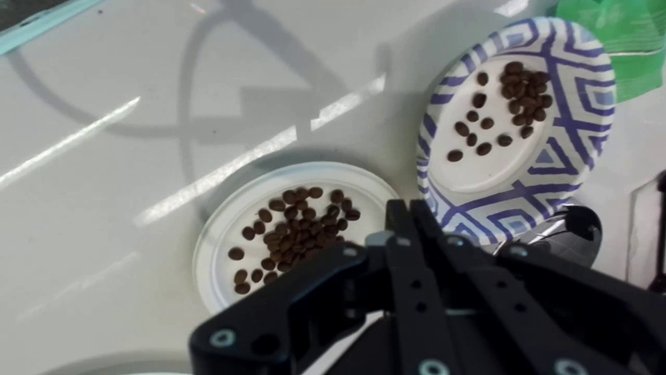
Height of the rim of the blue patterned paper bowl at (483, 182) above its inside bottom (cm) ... 3 cm
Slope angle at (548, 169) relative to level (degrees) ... 64°
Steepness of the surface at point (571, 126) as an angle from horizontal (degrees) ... 63°
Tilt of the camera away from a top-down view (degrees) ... 32°
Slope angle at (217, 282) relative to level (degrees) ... 34°
